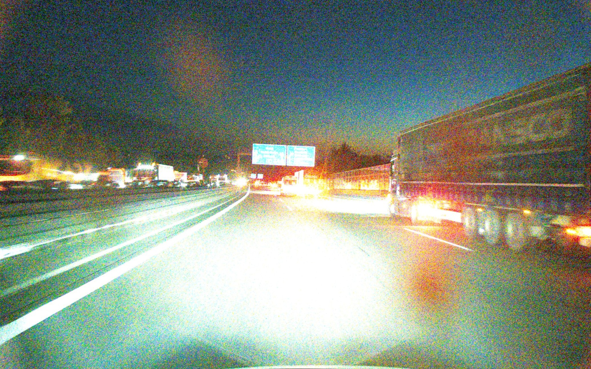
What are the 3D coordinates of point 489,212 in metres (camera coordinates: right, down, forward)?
(5.27, 0.82, 13.82)

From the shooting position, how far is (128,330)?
5190 mm

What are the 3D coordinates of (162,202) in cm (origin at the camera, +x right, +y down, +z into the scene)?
(-498, 71, 1799)

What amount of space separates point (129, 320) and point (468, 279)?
18.0ft

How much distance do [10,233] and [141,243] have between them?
5.12 m

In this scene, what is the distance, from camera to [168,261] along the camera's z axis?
31.8ft

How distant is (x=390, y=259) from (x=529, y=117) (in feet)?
15.8

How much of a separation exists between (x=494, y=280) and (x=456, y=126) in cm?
885

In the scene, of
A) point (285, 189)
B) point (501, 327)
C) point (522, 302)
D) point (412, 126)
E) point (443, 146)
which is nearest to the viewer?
point (501, 327)

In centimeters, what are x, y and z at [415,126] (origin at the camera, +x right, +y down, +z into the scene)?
(482, -220, 2074)

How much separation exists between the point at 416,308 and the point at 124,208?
938cm

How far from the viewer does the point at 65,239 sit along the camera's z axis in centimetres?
1138

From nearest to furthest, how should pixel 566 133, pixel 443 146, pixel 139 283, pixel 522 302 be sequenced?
pixel 522 302
pixel 139 283
pixel 566 133
pixel 443 146

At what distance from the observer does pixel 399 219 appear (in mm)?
23176

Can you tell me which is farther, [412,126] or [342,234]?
[412,126]

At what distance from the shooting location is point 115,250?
1115 centimetres

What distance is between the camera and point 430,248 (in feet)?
40.4

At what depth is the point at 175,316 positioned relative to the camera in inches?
224

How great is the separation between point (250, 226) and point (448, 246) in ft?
25.4

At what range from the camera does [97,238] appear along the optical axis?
1196 cm

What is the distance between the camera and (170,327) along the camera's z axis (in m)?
5.41

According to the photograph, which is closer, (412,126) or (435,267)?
(435,267)
